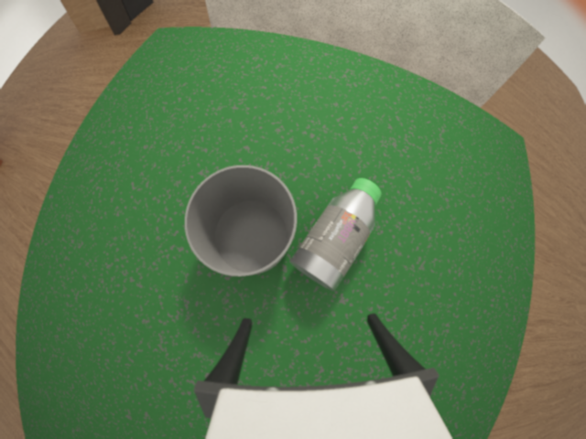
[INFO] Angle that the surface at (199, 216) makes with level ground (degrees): 87
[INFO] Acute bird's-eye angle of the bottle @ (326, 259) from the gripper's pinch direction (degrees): 54
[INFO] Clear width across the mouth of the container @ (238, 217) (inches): 3.2
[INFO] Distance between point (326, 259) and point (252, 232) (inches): 3.4
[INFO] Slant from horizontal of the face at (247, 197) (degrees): 85
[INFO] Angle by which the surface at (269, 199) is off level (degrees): 87
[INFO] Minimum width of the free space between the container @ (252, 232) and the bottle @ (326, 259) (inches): 0.3
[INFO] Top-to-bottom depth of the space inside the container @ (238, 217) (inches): 2.8
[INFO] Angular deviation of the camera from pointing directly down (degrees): 15
